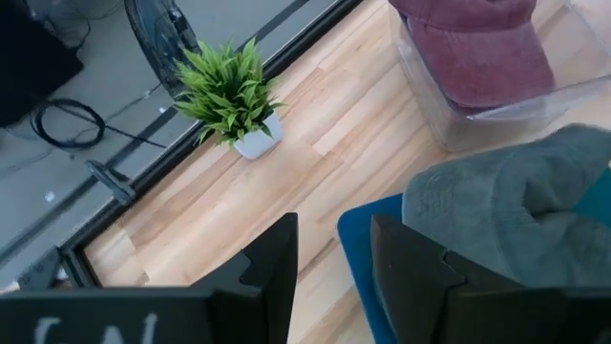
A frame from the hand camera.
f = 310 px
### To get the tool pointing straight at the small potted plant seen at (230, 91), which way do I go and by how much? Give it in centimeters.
Left by 9.5 cm and up by 2.6 cm

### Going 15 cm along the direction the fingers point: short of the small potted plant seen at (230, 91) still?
Yes

